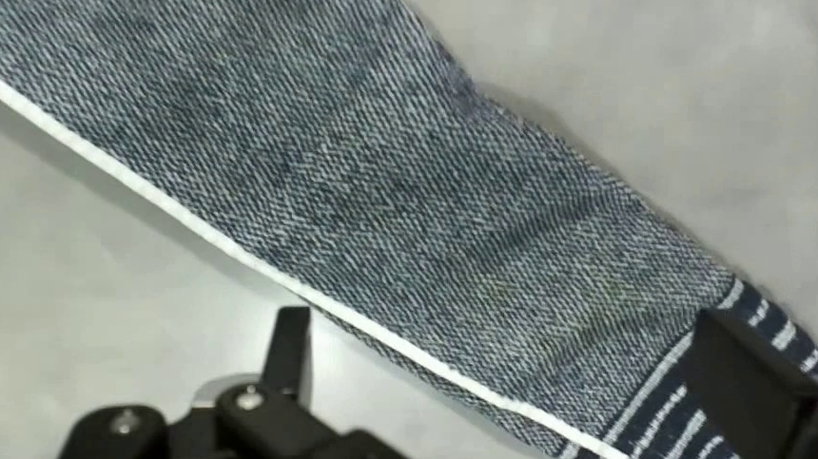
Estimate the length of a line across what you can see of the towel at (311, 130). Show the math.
Physical size ≈ 15.2 cm
Endpoints: (229, 254), (398, 0)
Size in pixels = √((398 − 229)² + (254 − 0)²) = 305 px
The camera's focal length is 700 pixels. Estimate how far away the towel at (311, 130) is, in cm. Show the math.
Distance from the camera = focal length × physical size ÷ size in pixels = 700 × 15.2 ÷ 305 = 34.9 cm
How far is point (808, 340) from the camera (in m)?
0.413
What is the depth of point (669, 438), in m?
0.407
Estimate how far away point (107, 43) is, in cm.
33.0
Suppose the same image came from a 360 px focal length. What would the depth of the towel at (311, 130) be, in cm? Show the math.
Distance from the camera = focal length × physical size ÷ size in pixels = 360 × 15.2 ÷ 305 = 17.9 cm
